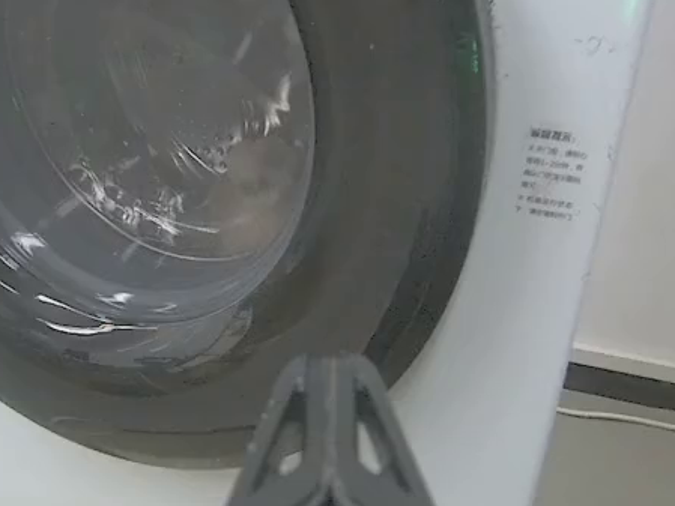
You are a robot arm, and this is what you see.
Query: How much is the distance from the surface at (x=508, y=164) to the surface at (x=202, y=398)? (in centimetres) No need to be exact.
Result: 24 cm
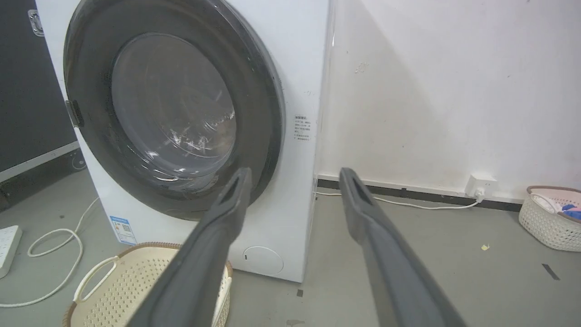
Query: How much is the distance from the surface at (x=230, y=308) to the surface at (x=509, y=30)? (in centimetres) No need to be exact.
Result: 123 cm
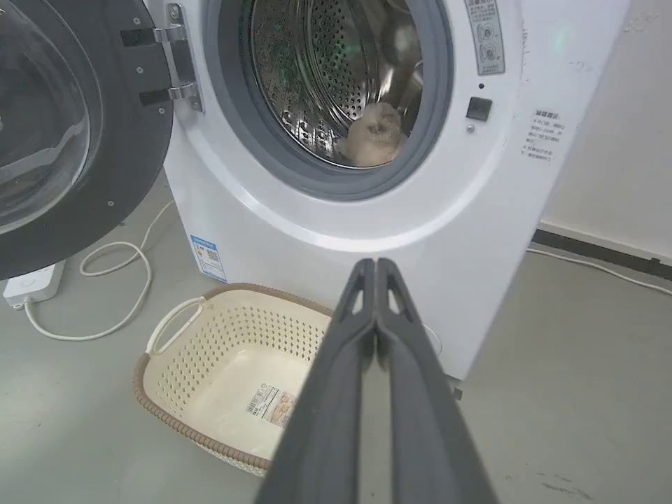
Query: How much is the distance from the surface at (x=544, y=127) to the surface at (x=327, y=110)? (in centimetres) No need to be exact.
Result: 63 cm
